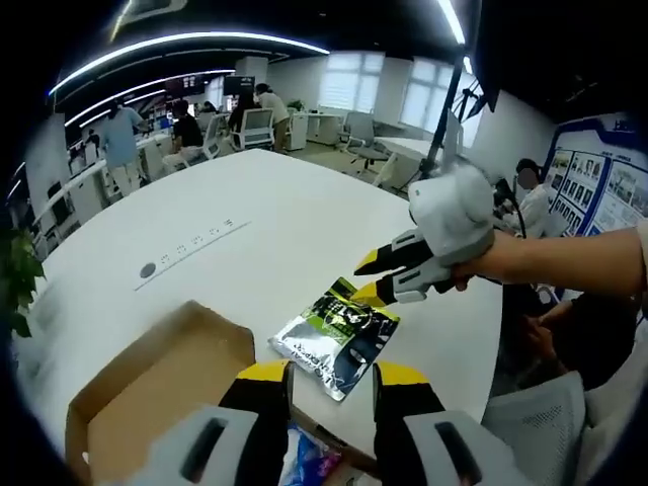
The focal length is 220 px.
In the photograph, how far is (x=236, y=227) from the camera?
0.426 metres

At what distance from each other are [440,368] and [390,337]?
0.301 feet

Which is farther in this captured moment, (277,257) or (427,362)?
(277,257)

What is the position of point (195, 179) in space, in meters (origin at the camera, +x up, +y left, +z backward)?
(0.301, 0.495, -0.606)

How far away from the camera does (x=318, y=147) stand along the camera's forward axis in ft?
12.356

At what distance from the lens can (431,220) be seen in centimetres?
15.9

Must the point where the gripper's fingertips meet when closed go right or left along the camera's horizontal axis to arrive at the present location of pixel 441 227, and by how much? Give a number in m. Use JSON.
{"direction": "right", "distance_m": 0.091}

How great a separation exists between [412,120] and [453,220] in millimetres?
4295

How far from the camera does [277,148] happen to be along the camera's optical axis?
9.129 feet

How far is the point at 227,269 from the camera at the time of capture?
0.336 meters

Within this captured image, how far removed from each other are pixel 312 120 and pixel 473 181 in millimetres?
4495

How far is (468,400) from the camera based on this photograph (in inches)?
8.40

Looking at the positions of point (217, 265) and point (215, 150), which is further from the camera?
point (215, 150)

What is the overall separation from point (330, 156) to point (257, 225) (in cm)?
337.2

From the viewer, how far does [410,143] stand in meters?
1.958

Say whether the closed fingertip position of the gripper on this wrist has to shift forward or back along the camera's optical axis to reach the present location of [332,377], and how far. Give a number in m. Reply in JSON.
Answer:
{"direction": "forward", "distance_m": 0.109}

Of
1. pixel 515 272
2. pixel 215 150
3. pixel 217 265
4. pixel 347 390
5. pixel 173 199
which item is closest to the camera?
pixel 515 272

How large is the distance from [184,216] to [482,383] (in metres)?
0.714

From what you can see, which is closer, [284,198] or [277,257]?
[277,257]

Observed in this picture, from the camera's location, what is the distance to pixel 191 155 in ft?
5.637

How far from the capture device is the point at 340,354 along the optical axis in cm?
25.7

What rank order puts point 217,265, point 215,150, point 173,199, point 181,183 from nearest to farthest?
point 217,265 < point 173,199 < point 181,183 < point 215,150

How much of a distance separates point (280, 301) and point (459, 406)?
1.002 ft

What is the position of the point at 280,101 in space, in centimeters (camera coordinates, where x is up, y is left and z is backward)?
(220.6, 71.9, -222.6)

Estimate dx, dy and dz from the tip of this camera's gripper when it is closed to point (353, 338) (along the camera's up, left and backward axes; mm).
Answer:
(-51, -30, -153)

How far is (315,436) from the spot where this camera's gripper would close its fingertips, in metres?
0.099

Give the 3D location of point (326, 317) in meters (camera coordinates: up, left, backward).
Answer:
(-0.076, 0.010, -0.297)
